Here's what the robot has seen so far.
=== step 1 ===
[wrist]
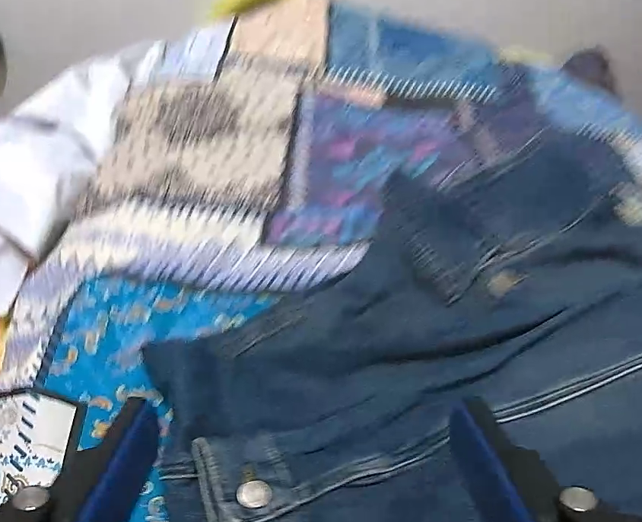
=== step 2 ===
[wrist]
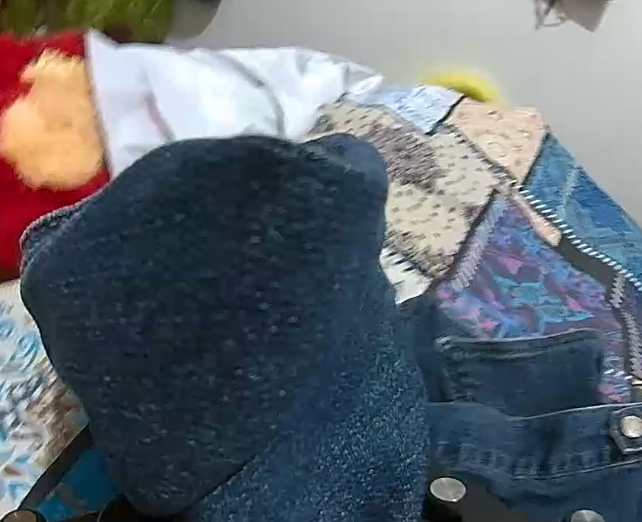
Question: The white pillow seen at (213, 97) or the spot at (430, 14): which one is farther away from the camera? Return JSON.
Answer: {"estimate": "spot at (430, 14)"}

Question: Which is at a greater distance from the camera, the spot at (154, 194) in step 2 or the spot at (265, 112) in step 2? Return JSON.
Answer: {"estimate": "spot at (265, 112) in step 2"}

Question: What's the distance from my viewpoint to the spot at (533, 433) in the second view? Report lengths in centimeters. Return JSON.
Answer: {"estimate_cm": 26.5}

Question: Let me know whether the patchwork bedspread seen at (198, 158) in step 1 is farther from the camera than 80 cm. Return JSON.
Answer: {"estimate": false}

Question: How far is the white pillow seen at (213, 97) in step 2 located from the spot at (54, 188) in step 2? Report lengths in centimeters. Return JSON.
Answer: {"estimate_cm": 22.0}

